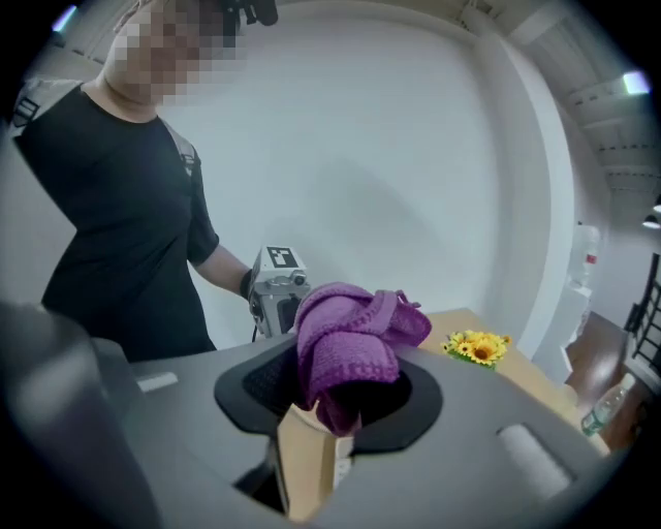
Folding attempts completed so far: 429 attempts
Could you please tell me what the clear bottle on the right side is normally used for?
Holding drinks such as water
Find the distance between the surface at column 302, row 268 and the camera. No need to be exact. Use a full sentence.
The surface at column 302, row 268 is at a depth of 28cm.
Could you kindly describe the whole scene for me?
A purple cloth is held between the dark jaws of a gripper in an indoor room with white walls. A person in a black short-sleeved top, whose face is pixelated, stands to the left holding a grey handheld device. Yellow flowers sit on a light wooden surface, and a clear bottle is off to the right.
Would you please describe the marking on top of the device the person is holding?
It has a black-and-white square marker that looks like a coded tag.
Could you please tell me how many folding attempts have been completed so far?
So far, 429 folding attempts have been completed.
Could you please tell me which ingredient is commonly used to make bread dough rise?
Yeast
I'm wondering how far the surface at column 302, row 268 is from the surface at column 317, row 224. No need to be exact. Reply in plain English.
Straight-line distance, the surface at column 317, row 224 to the surface at column 302, row 268: 41cm.
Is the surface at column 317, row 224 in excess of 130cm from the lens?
No.
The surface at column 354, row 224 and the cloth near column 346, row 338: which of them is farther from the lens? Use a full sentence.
In terms of distance to the camera, between the surface at column 354, row 224 and the cloth near column 346, row 338 the larger belongs to the surface at column 354, row 224.
